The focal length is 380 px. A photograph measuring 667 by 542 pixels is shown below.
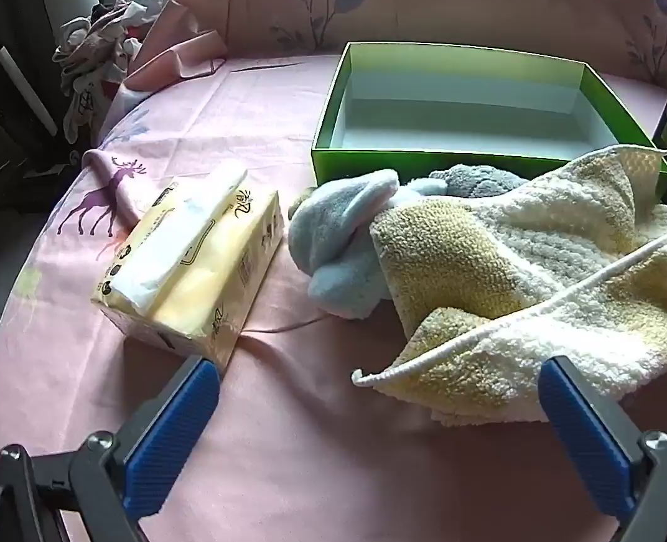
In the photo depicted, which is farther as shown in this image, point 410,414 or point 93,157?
point 93,157

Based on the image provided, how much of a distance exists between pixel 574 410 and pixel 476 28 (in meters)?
0.589

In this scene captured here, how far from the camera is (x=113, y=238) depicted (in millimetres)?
301

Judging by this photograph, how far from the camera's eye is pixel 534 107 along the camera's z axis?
0.363 meters

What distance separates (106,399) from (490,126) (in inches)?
16.32

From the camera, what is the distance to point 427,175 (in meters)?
0.237

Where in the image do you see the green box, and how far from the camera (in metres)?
(481,112), 0.366 metres

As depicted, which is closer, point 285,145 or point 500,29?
point 285,145

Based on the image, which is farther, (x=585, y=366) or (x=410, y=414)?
(x=410, y=414)

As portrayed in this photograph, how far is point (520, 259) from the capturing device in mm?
161

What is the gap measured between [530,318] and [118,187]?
1.162 feet

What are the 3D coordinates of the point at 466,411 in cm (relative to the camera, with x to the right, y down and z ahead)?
(5.2, 5.7, 13.9)

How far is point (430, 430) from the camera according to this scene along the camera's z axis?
187 mm

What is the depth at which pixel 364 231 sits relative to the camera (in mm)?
184

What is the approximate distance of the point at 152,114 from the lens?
427 millimetres

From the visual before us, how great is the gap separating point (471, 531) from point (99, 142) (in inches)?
24.64

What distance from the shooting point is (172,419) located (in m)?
0.087

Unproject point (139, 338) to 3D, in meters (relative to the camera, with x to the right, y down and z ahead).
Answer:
(-0.133, 0.047, 0.233)

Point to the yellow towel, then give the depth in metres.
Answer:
(544, 280), 0.152 metres
